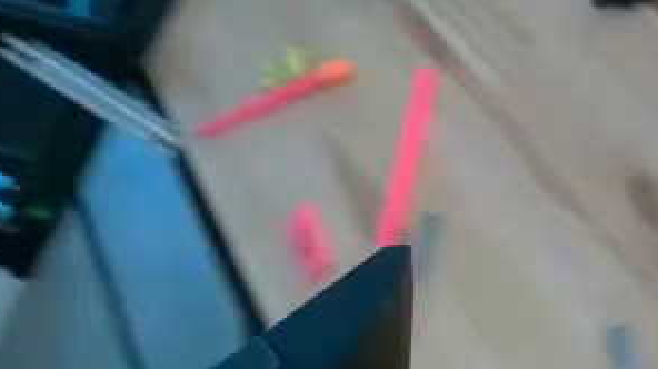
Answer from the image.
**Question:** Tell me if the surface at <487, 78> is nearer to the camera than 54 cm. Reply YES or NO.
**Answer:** YES.

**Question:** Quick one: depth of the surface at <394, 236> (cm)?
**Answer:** 42.5

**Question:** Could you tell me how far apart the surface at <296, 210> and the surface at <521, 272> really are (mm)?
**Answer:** 188

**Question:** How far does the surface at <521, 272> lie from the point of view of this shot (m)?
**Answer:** 0.354

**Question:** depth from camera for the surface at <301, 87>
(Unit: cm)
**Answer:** 50.3

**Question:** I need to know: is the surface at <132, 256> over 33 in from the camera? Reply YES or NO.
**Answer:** NO.

